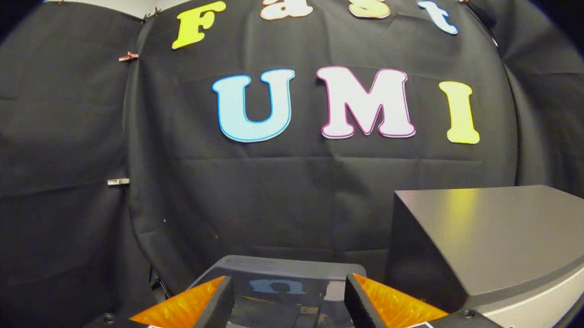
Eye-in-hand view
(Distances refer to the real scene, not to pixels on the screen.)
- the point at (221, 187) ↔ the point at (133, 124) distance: 56.1 cm.
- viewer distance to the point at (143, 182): 86.0 cm.
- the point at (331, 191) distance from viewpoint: 79.5 cm.
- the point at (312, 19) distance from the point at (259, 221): 99.6 cm.
